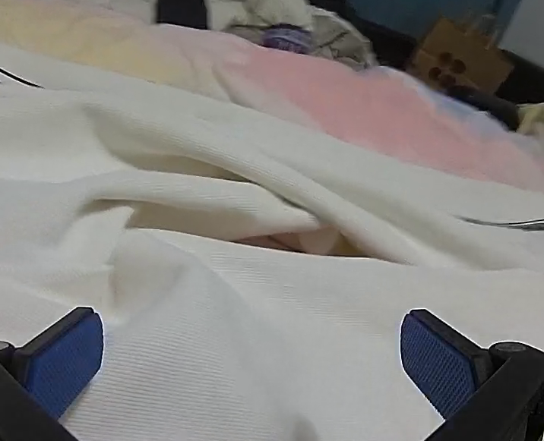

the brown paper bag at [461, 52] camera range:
71 in
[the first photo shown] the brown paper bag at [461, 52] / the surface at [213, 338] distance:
72 in
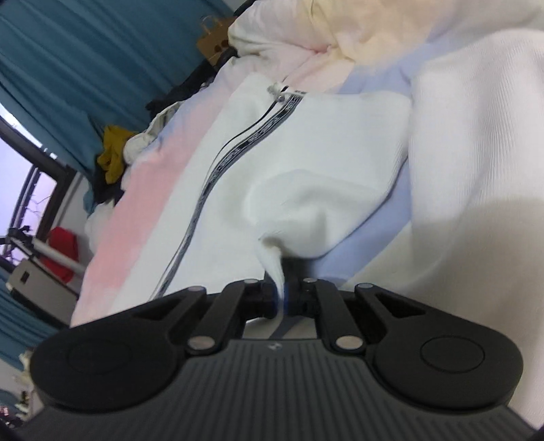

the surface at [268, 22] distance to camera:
15 in
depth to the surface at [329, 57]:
11 in
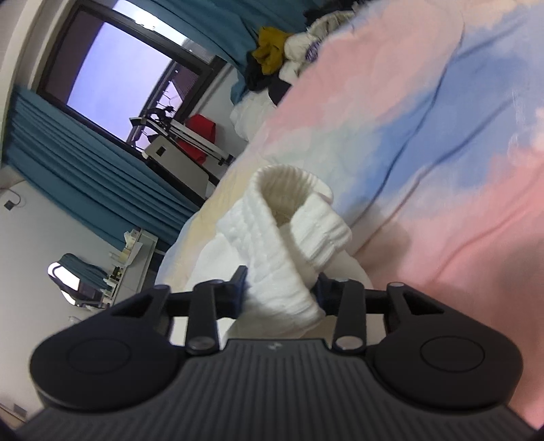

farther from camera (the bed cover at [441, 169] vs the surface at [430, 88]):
the surface at [430, 88]
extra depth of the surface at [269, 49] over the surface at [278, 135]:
23 in
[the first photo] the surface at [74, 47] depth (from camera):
18 in
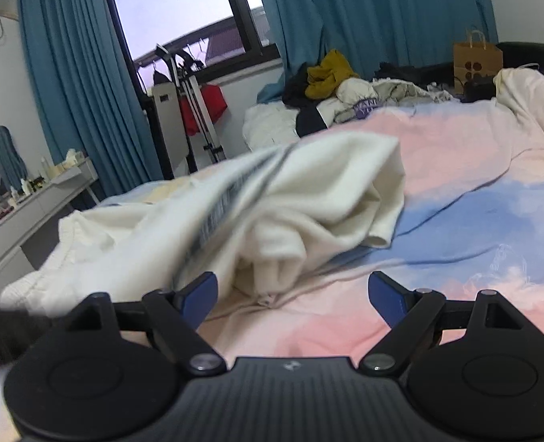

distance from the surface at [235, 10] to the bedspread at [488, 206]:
76 in
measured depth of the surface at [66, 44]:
57 in
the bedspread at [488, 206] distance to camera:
13 in
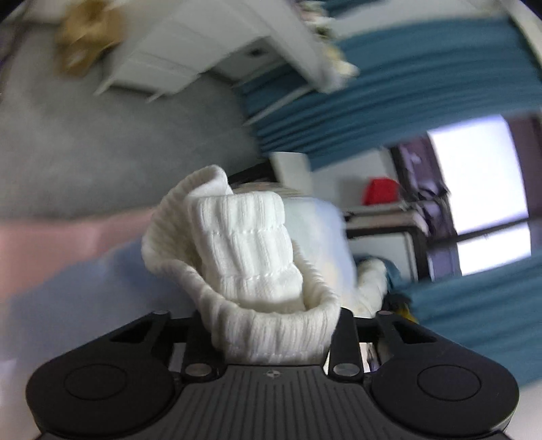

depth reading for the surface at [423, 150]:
63 in
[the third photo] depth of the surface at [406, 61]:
11 in
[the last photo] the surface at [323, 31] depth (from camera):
42 in
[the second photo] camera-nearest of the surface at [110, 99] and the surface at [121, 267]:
the surface at [121, 267]
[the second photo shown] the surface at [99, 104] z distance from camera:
47 in
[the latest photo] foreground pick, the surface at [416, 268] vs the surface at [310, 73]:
the surface at [310, 73]
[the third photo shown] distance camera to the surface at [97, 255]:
71 in
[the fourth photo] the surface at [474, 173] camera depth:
15 in
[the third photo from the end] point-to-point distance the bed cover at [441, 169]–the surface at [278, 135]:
16 in
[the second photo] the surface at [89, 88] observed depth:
43 in
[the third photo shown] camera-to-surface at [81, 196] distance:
69 in
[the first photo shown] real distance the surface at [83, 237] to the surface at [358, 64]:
50 in
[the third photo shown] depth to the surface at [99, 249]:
73 in
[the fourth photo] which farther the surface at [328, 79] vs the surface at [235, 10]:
the surface at [235, 10]
